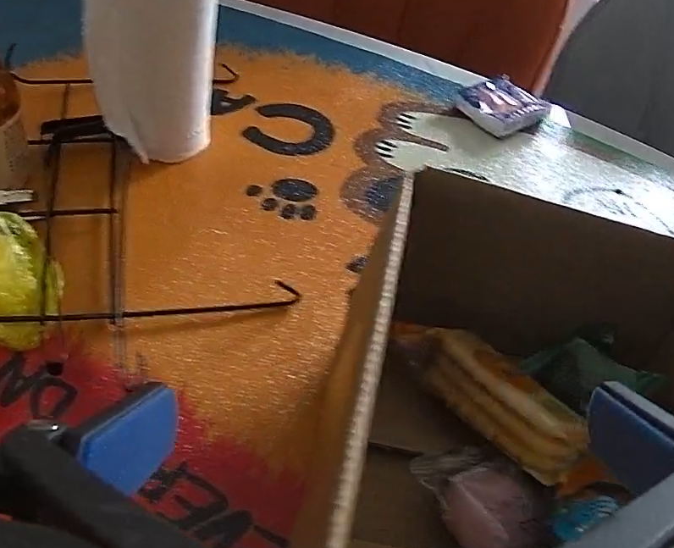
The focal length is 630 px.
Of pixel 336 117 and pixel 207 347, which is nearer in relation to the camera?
pixel 207 347

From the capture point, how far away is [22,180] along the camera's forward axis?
1.149ft

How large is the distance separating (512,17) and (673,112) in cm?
26.2

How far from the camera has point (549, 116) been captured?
0.52 meters

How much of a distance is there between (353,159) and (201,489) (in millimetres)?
254

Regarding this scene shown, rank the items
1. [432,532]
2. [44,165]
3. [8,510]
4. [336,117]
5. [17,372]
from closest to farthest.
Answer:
[8,510] < [432,532] < [17,372] < [44,165] < [336,117]

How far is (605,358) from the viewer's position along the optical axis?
0.27m

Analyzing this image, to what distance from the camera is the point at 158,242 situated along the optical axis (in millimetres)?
345

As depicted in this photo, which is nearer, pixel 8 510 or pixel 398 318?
pixel 8 510

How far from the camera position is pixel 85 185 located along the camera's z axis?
366 millimetres

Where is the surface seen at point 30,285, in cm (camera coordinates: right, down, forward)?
(-15.2, 0.7, 28.6)

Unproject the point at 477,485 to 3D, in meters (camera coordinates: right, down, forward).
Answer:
(0.054, 0.083, 0.233)

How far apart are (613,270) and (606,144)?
11.22 inches

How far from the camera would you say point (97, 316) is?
29.9 centimetres

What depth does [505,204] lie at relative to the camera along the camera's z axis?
26.1 cm

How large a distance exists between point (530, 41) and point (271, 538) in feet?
2.40

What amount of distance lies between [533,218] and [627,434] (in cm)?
16.4

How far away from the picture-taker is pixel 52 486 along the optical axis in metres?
0.08

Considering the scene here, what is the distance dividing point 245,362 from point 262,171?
0.496 ft

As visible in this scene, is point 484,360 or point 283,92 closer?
point 484,360

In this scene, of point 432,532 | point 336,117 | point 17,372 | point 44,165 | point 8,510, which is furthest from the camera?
point 336,117

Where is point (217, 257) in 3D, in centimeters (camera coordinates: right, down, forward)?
(-6.6, -0.9, 34.4)

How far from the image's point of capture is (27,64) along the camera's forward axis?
45.8cm
